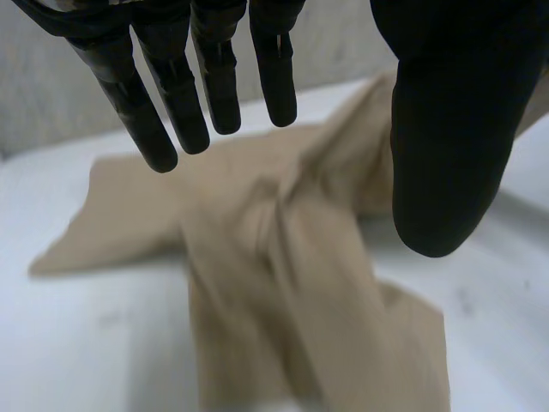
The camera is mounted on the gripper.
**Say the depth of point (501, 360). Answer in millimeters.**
approximately 218 mm

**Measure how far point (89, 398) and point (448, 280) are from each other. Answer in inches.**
approximately 11.3 in

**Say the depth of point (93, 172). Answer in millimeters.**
approximately 566 mm

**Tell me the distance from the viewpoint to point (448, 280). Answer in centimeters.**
approximately 27.6 cm

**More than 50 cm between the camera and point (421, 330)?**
no

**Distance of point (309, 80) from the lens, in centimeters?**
approximately 82.7 cm

